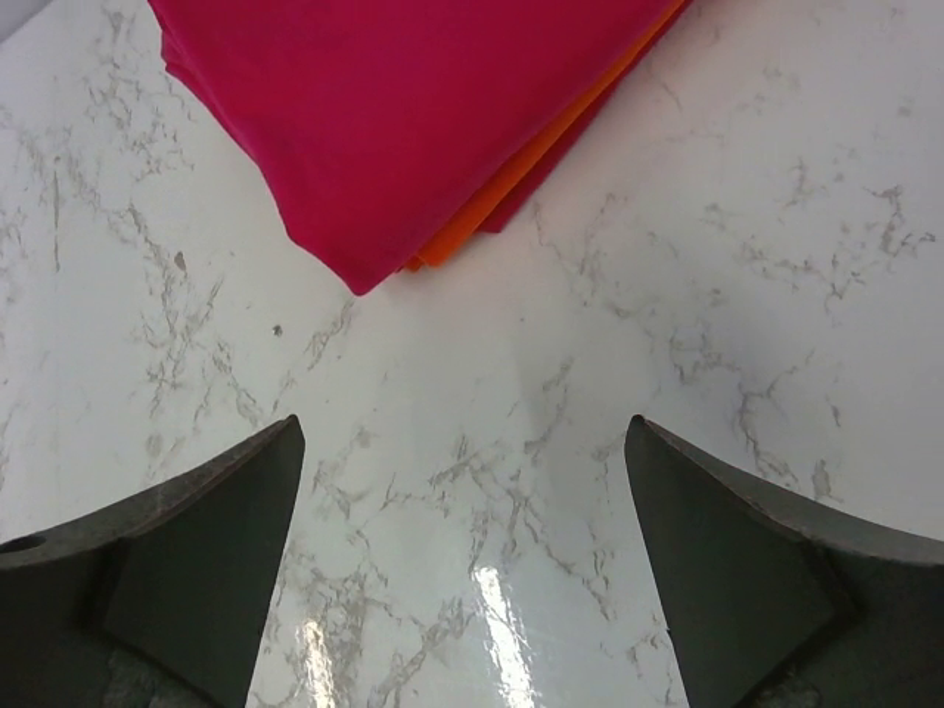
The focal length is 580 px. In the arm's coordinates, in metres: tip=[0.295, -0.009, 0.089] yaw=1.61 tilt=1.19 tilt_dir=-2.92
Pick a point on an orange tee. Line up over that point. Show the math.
Orange tee: pixel (459, 238)
Spot straight below the gripper: (550, 463)
Gap right in the image: about -0.026 m
Gap up in the image: about 0.087 m
Image right, in the arm's axes = (cos(yaw), sin(yaw)) = (cos(1.61), sin(1.61)) = (-0.039, 0.999)
Image up, in the arm's axes = (-sin(yaw), cos(yaw)) = (-0.999, -0.039)
Move = gap right * image right + gap up * image up = -0.026 * (-0.039, 0.999) + 0.087 * (-0.999, -0.039) = (-0.086, -0.029) m
Goal = tip + move = (0.295, -0.009) + (-0.086, -0.029) = (0.209, -0.038) m
Length of the move = sqrt((-0.086)^2 + (-0.029)^2) = 0.091 m
Lined up to begin with (within 0.02 m)? 0.091 >= 0.02, so no
